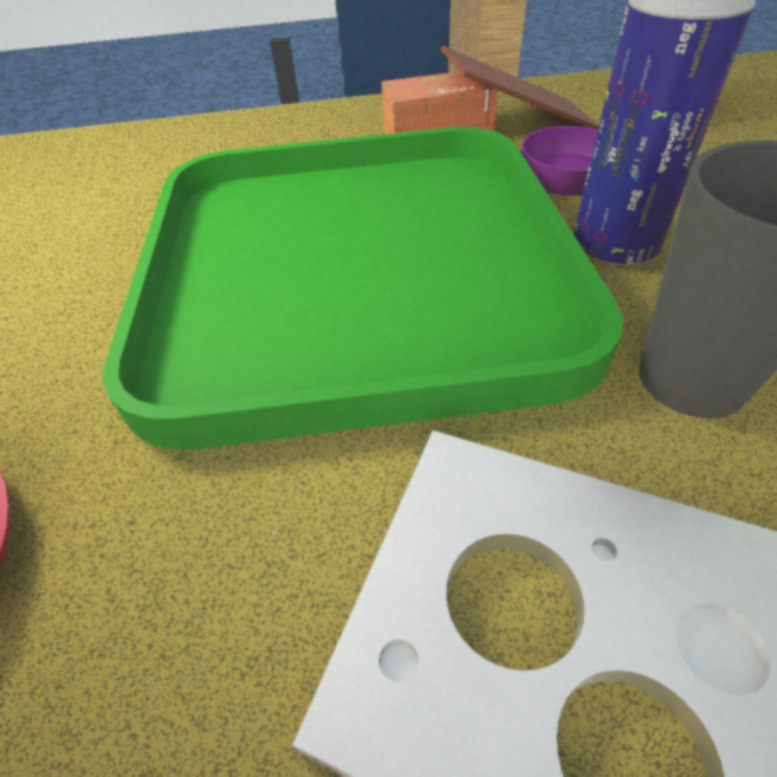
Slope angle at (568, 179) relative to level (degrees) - 84°
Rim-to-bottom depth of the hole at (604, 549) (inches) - 0.2 inches
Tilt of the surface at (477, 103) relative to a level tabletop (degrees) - 90°
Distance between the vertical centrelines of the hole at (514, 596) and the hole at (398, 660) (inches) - 1.8 inches
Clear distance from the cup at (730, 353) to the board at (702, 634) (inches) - 2.2 inches
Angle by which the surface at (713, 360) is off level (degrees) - 84°
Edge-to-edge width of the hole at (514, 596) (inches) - 1.9 inches
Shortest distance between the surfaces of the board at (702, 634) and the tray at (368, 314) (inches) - 0.6 inches
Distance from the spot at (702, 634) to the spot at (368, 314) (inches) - 8.3 inches
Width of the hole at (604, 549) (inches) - 0.4 inches
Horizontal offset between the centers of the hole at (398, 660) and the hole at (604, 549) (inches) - 3.3 inches
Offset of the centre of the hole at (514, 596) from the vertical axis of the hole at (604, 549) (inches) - 1.5 inches
